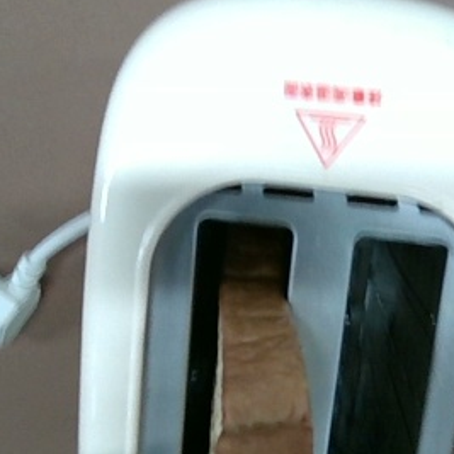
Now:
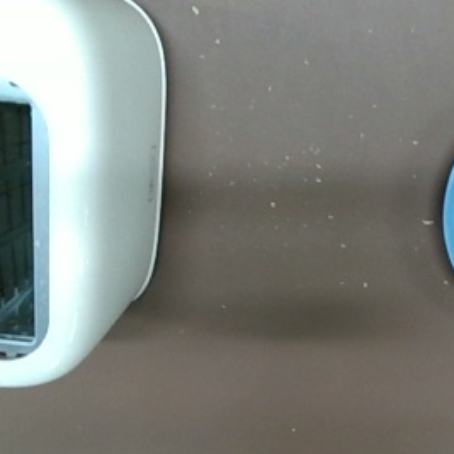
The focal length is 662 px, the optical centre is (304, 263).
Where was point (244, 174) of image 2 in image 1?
out of view
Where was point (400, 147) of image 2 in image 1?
out of view
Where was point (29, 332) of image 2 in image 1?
out of view
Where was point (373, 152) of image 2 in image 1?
out of view
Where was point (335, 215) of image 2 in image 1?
out of view
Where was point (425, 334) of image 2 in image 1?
out of view
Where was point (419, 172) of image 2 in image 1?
out of view
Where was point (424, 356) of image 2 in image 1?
out of view
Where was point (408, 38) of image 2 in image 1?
out of view
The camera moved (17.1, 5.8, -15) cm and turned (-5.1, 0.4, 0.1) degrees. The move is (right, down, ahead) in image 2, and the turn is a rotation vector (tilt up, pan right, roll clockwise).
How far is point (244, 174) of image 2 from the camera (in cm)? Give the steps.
In image 1: out of view, so can't triangulate
Depth by eye ≈ 49.0 cm
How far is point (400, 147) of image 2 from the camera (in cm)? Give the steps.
In image 1: out of view, so can't triangulate
Depth by eye ≈ 48.4 cm
